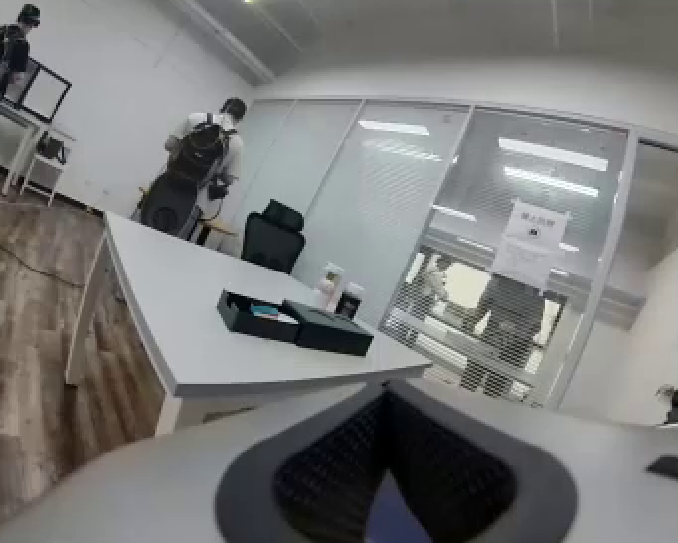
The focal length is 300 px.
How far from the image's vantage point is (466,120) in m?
1.874

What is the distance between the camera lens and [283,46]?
344.6 cm

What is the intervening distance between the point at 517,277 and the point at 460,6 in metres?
2.682

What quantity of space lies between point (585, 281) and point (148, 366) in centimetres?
235.6

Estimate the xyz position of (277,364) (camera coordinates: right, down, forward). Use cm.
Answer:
(-12.3, 18.7, 59.0)

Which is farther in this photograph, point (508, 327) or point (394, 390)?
point (508, 327)

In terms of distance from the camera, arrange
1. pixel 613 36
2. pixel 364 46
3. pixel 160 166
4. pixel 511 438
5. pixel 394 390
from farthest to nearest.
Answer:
1. pixel 160 166
2. pixel 364 46
3. pixel 613 36
4. pixel 394 390
5. pixel 511 438

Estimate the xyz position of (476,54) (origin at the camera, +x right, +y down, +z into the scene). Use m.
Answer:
(1.126, -1.808, 1.953)

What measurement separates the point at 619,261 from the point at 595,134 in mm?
801

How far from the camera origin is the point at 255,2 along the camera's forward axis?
2519 mm

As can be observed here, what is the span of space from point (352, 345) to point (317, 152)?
232.0 centimetres

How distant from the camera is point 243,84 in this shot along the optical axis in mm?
3741

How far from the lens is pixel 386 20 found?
2679 millimetres

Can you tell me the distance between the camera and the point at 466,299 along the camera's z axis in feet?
5.458

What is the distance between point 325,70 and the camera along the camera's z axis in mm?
3021

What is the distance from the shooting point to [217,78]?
11.426ft

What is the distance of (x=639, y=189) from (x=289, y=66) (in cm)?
412.1

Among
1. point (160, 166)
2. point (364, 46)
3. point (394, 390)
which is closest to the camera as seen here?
point (394, 390)

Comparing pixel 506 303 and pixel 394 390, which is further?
pixel 506 303

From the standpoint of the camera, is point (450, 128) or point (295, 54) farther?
point (295, 54)

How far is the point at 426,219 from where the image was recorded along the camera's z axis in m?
1.907

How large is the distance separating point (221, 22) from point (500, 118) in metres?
3.422

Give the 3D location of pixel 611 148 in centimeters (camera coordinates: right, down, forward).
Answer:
(161.3, -70.0, 126.2)
